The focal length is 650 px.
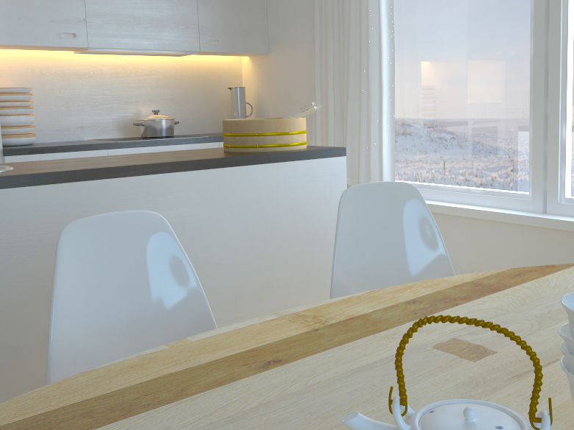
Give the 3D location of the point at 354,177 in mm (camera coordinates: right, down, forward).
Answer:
(434, -241, 4194)

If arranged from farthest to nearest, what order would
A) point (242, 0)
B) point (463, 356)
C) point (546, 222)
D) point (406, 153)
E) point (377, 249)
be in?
point (242, 0), point (406, 153), point (546, 222), point (377, 249), point (463, 356)

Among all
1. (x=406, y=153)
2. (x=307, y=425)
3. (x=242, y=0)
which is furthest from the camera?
(x=242, y=0)

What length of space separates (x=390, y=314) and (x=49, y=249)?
132cm

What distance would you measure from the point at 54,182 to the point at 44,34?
2216mm

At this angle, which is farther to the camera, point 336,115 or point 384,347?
point 336,115

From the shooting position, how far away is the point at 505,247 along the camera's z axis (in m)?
3.49

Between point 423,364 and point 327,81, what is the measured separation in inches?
138

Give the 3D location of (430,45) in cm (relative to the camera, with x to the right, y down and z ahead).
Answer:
(86, -102, 383)

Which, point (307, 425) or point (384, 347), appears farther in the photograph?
point (384, 347)

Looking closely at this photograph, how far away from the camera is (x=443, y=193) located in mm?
3863

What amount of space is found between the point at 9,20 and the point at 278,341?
3438 mm

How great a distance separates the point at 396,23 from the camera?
4.03 meters

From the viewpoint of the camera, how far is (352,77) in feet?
13.5

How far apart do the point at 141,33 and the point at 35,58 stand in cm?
71

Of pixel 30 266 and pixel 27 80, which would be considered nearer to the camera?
pixel 30 266

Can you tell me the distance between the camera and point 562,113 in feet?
10.5

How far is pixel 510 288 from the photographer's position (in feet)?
4.61

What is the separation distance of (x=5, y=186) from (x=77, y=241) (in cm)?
71

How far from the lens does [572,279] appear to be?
146 centimetres

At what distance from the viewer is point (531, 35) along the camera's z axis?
3.28 meters

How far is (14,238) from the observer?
2095 millimetres

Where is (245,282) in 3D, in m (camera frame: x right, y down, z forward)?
(-0.16, 0.27, 2.64)
